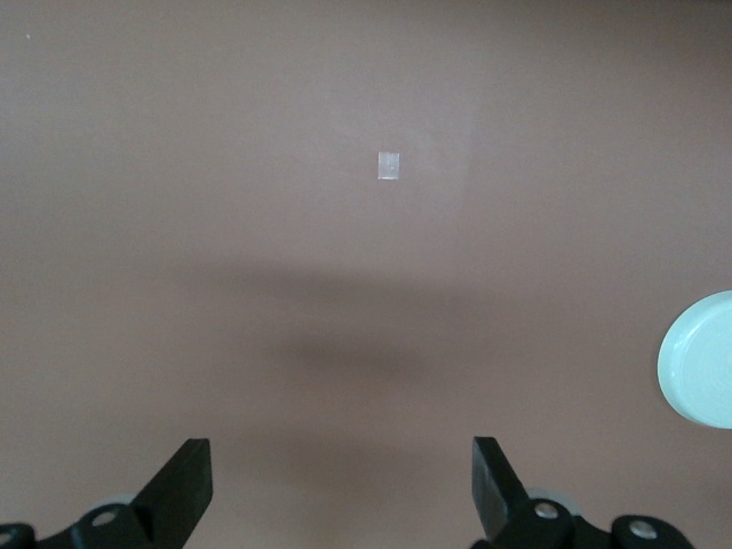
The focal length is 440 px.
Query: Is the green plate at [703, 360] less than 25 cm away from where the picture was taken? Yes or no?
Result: No
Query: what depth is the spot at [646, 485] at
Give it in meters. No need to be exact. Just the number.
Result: 0.58
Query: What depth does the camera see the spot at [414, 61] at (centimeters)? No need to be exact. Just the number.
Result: 49
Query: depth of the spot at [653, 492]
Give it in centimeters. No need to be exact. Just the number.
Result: 58
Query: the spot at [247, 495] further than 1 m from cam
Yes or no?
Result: No
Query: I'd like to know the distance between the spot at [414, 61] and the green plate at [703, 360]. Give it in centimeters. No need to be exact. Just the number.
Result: 49
